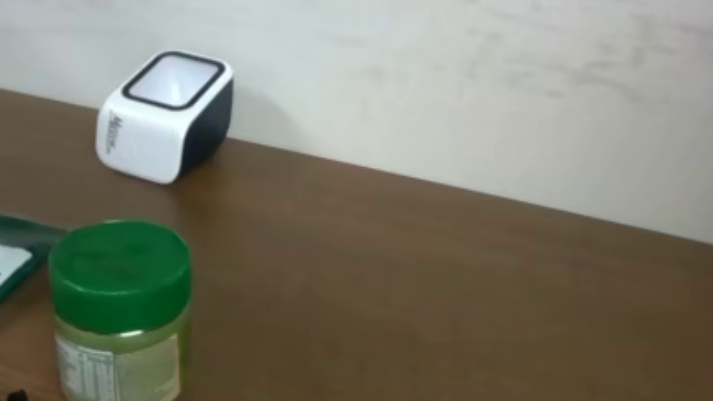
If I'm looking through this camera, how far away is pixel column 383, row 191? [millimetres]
591

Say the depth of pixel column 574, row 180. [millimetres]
598

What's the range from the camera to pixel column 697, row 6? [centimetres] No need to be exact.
51

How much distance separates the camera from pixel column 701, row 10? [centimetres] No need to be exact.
51

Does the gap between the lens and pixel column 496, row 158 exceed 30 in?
no

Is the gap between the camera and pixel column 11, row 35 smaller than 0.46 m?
no

